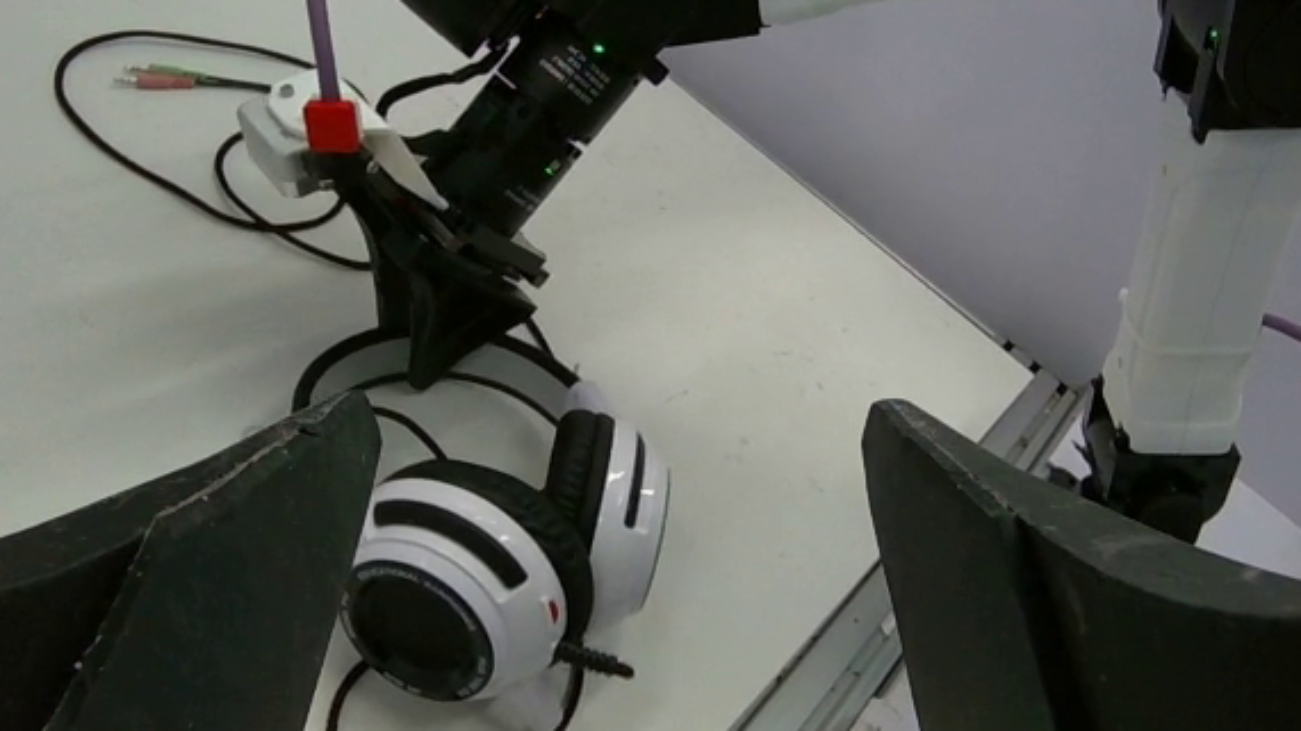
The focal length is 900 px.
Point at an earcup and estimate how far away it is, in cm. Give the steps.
Position in the image: (586, 433)
Opposite edges: (547, 471), (605, 484)
Span in pixels = √((605 - 547)² + (484 - 471)²) = 59 px
Real span ≈ 2.5 cm
Depth = focal length × real span / span in pixels = 900 × 2.5 / 59 = 38.1 cm
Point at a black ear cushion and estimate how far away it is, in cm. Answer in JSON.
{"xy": [506, 490], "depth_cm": 34.0}
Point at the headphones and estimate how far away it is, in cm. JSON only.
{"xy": [486, 575], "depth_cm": 32.0}
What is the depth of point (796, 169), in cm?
93.8
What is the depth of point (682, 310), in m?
0.637
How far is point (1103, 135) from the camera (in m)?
0.758
